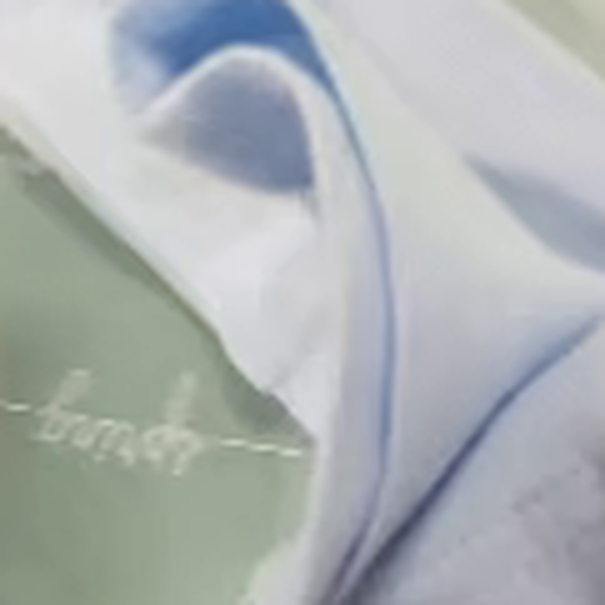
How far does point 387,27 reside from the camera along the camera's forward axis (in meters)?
0.409

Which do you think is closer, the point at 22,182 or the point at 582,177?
the point at 582,177

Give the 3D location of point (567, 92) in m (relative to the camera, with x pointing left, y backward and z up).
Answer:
(-0.086, -0.386, 0.068)

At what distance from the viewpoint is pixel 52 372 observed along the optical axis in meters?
0.535

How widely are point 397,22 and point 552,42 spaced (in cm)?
5.3

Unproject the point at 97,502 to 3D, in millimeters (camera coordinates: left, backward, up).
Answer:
(94, -518, -92)

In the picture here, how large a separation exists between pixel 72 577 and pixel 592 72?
1.045 ft

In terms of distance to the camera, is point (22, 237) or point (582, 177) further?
point (22, 237)

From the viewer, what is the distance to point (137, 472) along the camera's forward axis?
0.504 meters

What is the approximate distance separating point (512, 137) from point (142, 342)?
0.197 m

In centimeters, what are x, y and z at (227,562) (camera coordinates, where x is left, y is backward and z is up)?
(3.1, -47.4, -10.9)

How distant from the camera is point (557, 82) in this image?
38.8 centimetres

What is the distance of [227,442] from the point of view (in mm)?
474

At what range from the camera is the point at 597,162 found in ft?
1.213

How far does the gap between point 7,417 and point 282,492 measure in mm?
168

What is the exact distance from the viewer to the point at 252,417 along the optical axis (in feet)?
1.528

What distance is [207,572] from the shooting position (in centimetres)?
48.0

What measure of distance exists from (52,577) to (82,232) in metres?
0.165

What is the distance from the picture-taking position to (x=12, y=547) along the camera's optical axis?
0.551 m
